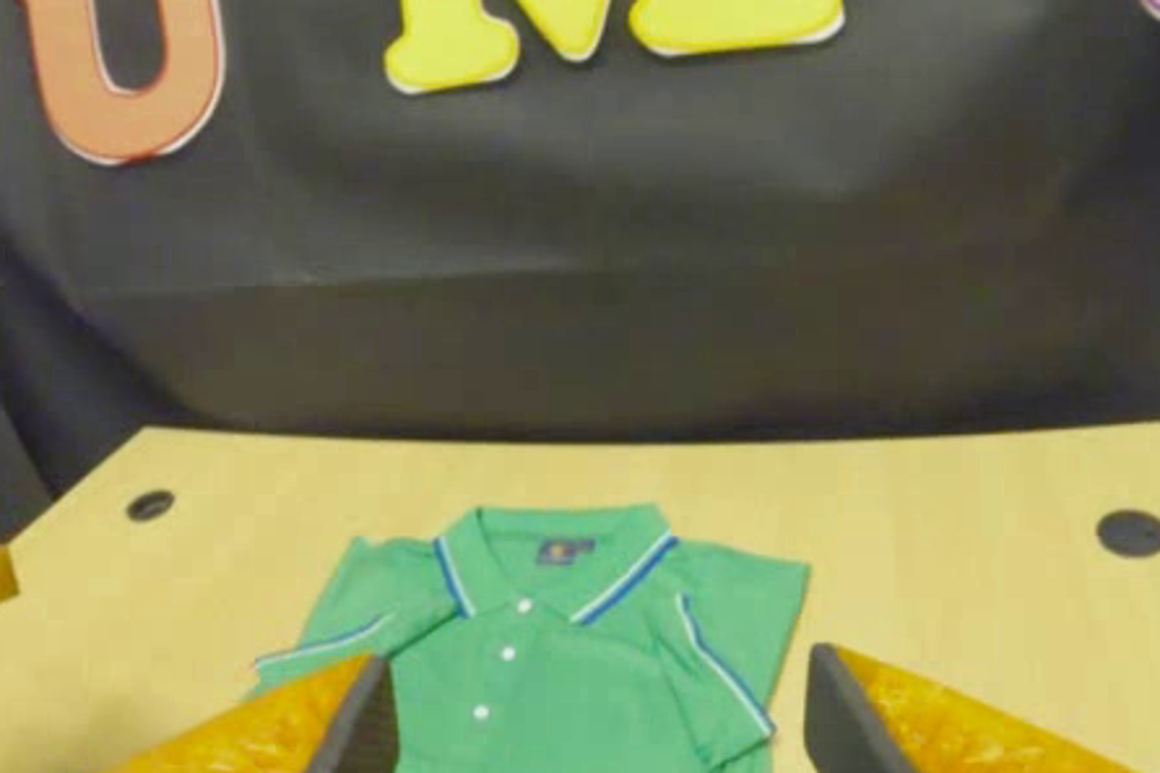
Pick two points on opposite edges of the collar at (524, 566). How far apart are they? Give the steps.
Physical size ≈ 15.6 cm
Edges: (443, 568), (657, 565)
Size in the image = √((657 - 443)² + (568 - 565)²) = 214 px
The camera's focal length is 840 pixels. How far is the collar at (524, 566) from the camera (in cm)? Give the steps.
Depth = focal length × physical size / size in the image = 840 × 15.6 / 214 = 61.2 cm
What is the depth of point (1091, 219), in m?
0.547
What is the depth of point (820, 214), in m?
0.597
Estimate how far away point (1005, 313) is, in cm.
60.4
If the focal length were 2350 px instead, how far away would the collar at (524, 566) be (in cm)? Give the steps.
Depth = focal length × physical size / size in the image = 2350 × 15.6 / 214 = 171.3 cm
